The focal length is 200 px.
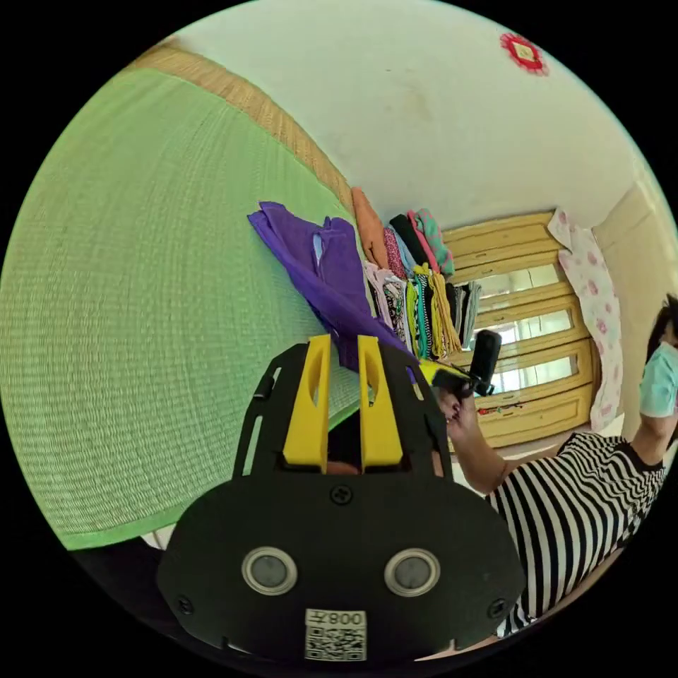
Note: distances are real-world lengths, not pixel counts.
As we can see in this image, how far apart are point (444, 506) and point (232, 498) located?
0.205 feet

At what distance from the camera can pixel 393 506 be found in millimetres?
43

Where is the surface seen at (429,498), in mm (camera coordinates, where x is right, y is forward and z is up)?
(25, 44, -45)

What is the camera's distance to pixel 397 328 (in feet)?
3.340

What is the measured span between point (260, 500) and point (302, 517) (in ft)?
0.044

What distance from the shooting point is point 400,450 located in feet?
0.212

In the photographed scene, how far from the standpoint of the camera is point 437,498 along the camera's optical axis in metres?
0.044

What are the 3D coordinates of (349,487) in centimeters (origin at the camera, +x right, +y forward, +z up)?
(0.2, 4.9, -4.1)

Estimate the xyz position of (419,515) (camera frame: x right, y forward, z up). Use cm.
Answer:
(2.1, 4.0, -4.7)

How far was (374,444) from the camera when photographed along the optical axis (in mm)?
67

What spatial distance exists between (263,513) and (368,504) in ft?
0.096

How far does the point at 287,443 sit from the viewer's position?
67mm

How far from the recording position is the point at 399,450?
0.065 meters

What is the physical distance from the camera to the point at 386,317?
3.324ft

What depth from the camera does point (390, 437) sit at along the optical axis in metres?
0.069
